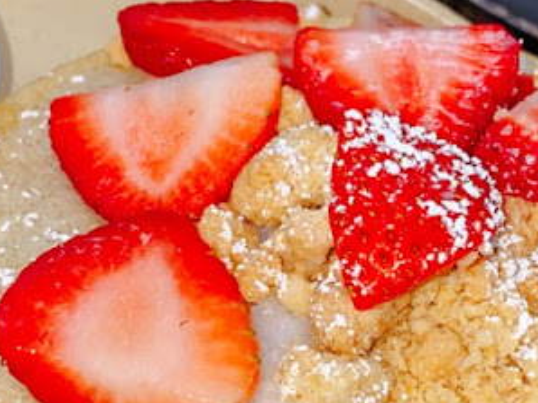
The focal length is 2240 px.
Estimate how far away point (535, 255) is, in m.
0.316
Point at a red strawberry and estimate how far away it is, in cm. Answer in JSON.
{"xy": [132, 331], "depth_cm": 29.7}
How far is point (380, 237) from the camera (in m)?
0.301
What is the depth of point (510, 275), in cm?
31.2
